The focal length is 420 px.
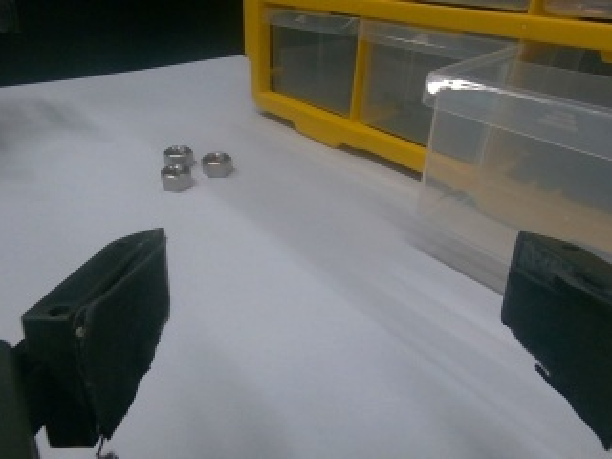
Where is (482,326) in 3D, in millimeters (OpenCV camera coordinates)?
(84, 46, 200)

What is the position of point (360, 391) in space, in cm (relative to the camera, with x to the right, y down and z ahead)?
(2.2, 6.5, 16.8)

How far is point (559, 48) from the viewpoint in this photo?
22.9 cm

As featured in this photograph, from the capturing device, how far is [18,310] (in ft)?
0.642

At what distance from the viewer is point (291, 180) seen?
12.60 inches

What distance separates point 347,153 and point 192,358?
0.239m

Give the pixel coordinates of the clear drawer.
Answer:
(557, 144)

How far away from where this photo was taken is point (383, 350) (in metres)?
0.186

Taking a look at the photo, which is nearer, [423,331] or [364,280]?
[423,331]

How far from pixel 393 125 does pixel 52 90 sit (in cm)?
41.6

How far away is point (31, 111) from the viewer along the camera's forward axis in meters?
0.428

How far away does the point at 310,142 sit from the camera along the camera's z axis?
38.5cm

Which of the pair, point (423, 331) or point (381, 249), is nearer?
point (423, 331)

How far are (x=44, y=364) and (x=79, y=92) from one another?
1.713 ft

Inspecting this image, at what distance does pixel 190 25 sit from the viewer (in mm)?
643

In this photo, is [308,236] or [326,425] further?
[308,236]

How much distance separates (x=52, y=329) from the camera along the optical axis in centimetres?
6.0

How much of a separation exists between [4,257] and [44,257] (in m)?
0.022
